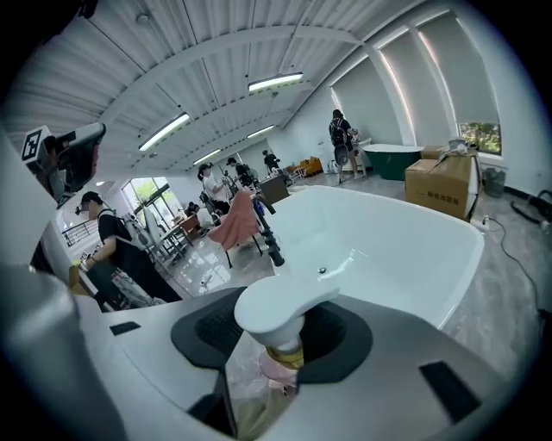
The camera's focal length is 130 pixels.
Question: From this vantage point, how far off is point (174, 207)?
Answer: 482.6 centimeters

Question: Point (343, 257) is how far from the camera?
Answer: 106.2 centimeters

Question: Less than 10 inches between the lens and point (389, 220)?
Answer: No

